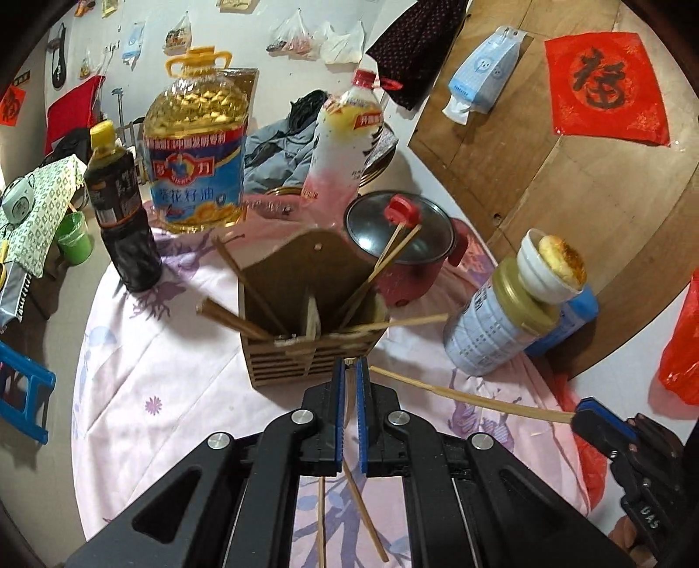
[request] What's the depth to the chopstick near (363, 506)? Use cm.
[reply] 25.8
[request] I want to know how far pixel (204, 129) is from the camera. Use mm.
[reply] 261
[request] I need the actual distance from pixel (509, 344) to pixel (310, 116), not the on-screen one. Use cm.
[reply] 104.3
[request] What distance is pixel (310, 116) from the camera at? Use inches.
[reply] 35.0
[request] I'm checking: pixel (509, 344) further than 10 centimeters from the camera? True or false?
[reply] true
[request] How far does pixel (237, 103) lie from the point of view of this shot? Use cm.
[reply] 27.5
